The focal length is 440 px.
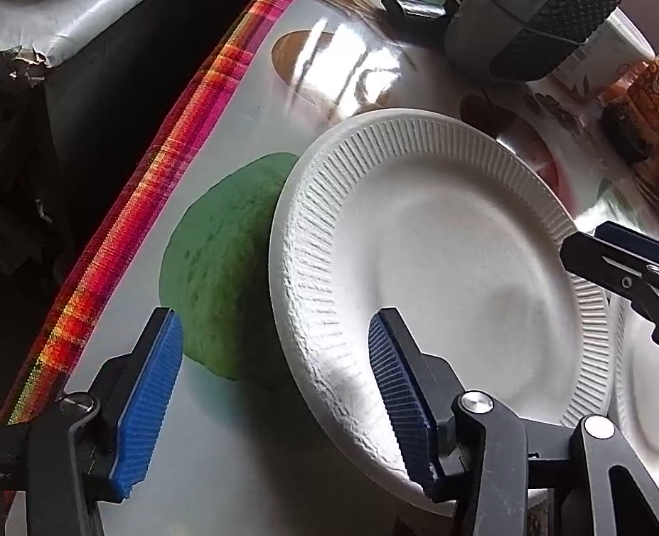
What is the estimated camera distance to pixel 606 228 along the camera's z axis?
21.4 cm

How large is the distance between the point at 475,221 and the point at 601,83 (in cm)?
26.2

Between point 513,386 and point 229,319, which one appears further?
point 513,386

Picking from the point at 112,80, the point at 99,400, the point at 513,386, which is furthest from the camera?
the point at 112,80

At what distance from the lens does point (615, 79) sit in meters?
0.313

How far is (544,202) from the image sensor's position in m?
0.210

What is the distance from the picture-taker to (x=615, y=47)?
281 millimetres

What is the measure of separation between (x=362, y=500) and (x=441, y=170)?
14.6cm

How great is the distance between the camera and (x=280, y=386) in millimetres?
135

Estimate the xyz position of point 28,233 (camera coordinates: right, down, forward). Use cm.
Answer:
(-44.0, -3.9, 53.4)

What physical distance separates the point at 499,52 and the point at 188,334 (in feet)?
0.754

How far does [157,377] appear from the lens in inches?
3.79

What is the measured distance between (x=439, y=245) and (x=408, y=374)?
10.1cm

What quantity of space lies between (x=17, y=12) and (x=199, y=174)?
14.5 cm

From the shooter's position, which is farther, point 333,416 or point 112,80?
point 112,80

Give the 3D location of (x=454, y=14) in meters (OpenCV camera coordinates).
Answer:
(0.089, -0.163, 0.247)

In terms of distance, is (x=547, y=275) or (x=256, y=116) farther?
(x=547, y=275)

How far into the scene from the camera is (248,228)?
151mm

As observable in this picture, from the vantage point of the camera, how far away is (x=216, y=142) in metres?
0.163

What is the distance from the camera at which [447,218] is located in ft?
0.634

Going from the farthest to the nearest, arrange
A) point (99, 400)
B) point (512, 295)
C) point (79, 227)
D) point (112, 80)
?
point (79, 227) > point (112, 80) > point (512, 295) > point (99, 400)

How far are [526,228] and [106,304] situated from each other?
0.625ft

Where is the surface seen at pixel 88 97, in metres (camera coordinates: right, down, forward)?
(-0.165, -0.115, 0.252)
